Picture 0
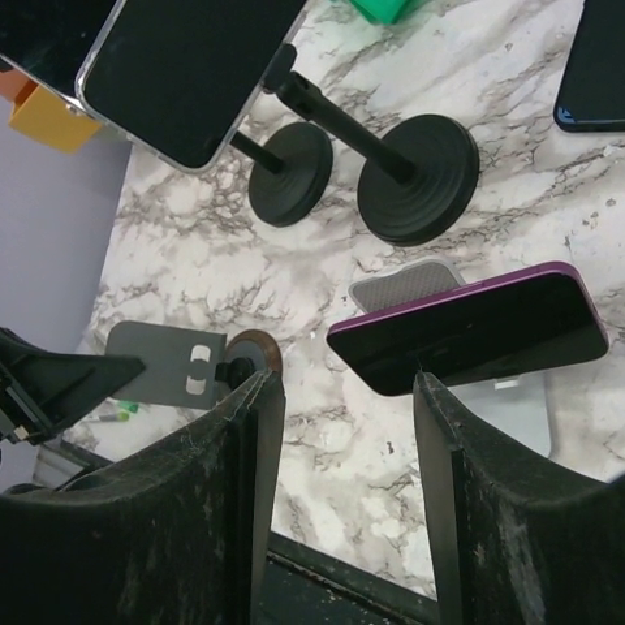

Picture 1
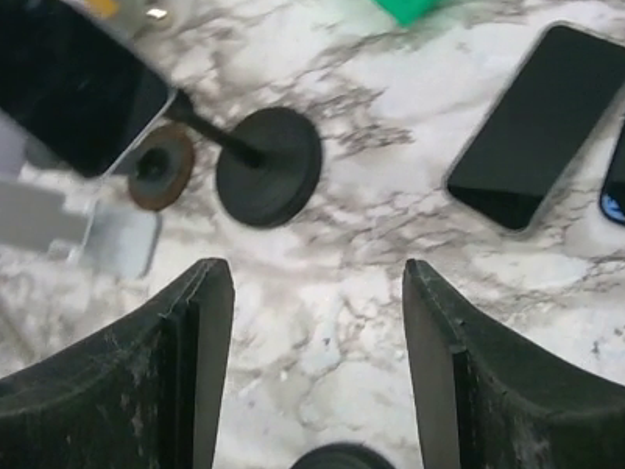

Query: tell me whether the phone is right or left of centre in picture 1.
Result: right
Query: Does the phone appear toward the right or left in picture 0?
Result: right
